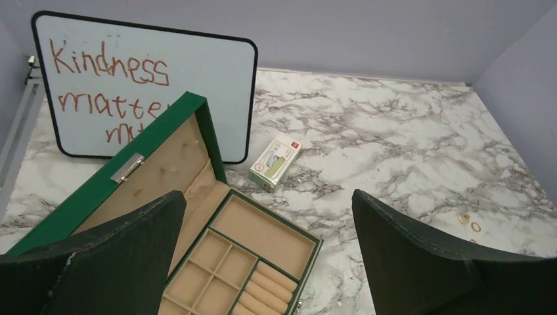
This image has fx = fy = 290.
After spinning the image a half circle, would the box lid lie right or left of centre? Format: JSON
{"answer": "right"}
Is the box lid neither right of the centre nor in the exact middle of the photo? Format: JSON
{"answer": "yes"}
